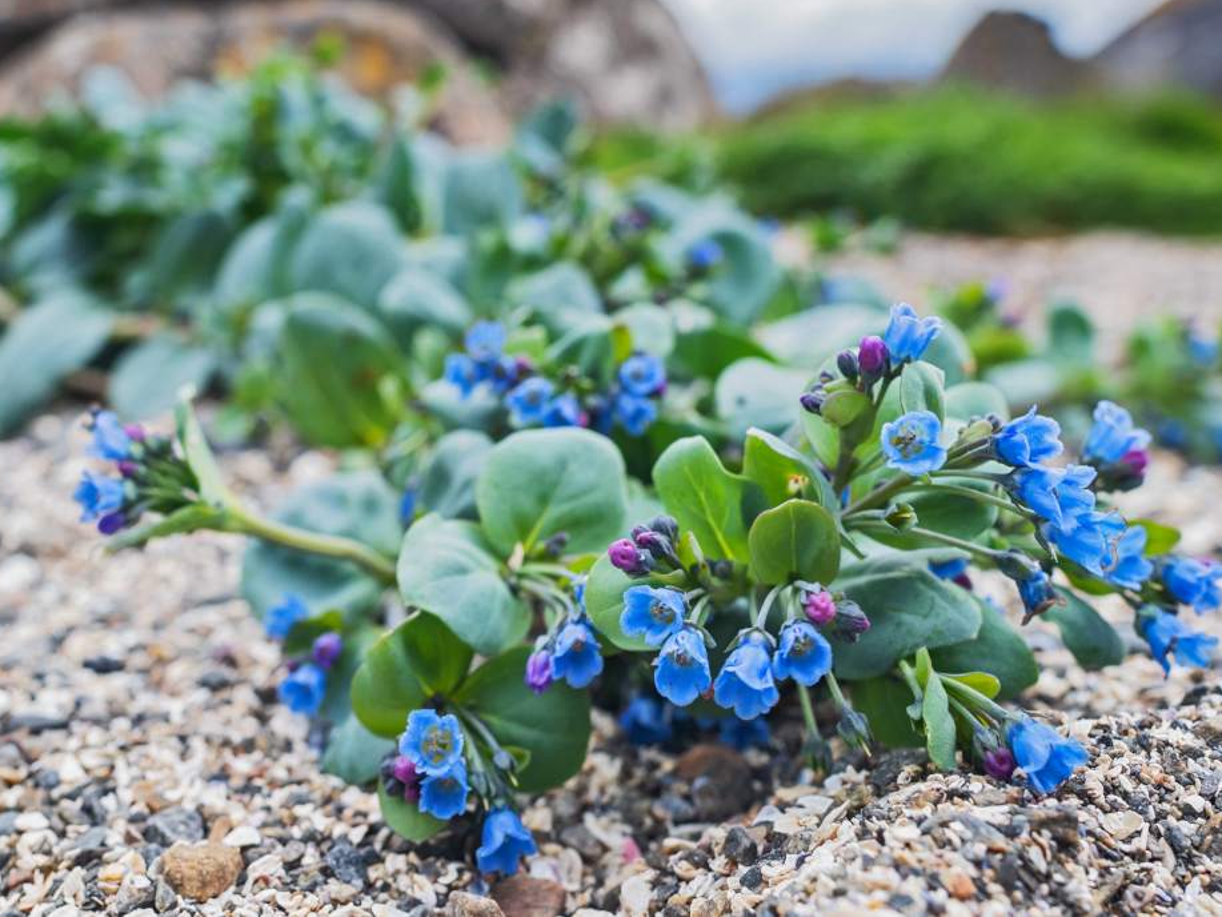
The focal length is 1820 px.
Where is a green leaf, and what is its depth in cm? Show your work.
Position in the image: (317, 572)
Endpoints: (259, 616), (387, 483)
Span in the image = √((387 − 259)² + (616 − 483)²) = 185 px
True span ≈ 3.3 cm
Depth = focal length × true span ÷ span in the image = 1820 × 3.3 ÷ 185 = 32.5 cm
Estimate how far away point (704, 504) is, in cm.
27.7
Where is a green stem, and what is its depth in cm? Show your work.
Position in the image: (312, 543)
Endpoints: (227, 516), (393, 567)
Span in the image = √((393 − 227)² + (567 − 516)²) = 174 px
True span ≈ 3.1 cm
Depth = focal length × true span ÷ span in the image = 1820 × 3.1 ÷ 174 = 32.4 cm
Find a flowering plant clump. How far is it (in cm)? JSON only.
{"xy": [692, 568], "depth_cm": 26.9}
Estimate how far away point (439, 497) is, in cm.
31.8
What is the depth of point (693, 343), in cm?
34.3
